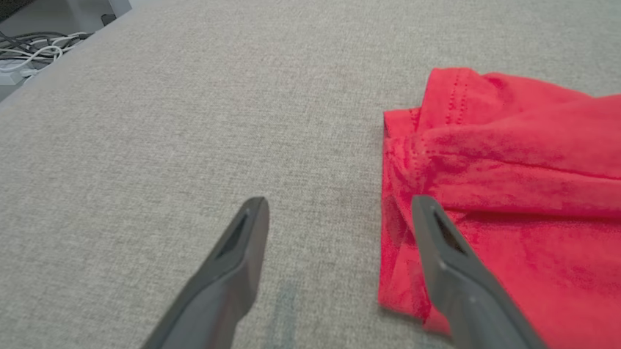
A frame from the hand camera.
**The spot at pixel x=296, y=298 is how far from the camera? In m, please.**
0.132

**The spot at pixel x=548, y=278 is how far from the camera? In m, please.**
0.115

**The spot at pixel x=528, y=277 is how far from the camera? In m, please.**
0.116

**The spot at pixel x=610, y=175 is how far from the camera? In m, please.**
0.115

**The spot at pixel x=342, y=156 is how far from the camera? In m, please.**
0.169

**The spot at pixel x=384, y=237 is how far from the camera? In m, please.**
0.137

